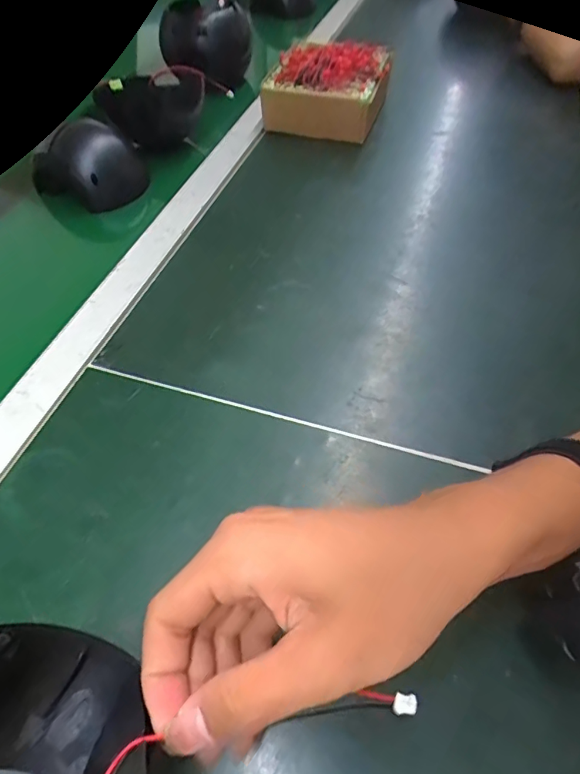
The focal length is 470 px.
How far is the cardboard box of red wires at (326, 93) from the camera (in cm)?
61.0
